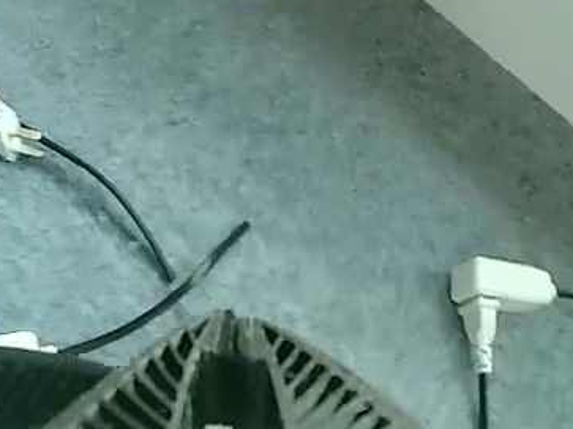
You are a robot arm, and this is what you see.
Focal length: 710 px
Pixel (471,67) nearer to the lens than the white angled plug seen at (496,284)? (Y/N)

N

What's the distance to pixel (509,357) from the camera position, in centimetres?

37.7 centimetres

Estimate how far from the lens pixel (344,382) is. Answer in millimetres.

105 millimetres

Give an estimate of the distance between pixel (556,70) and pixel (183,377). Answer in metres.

0.433 metres

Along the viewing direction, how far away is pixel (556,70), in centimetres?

47.2 centimetres

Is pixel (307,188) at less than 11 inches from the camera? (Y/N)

N

